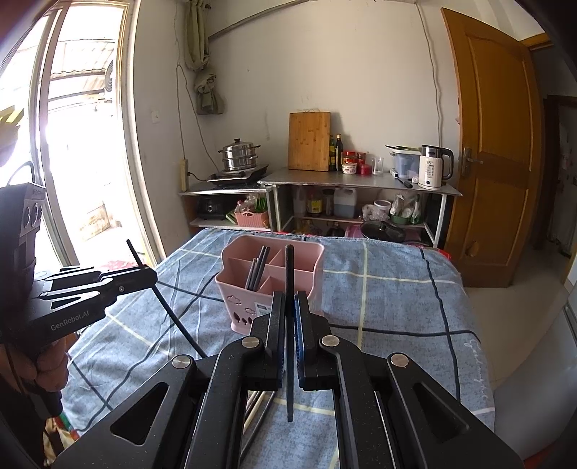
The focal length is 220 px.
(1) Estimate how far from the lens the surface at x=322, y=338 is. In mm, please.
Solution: 80
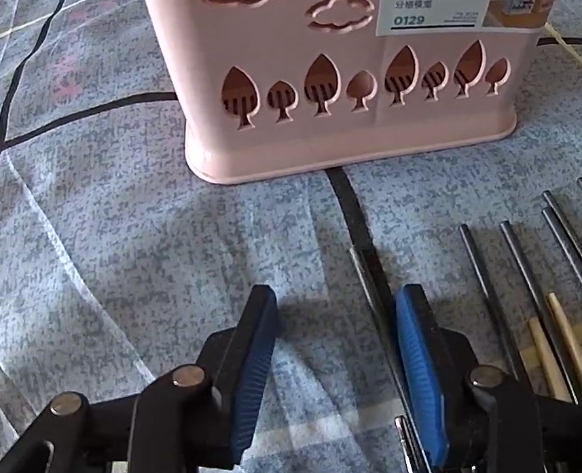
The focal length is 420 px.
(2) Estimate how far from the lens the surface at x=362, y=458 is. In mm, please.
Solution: 103
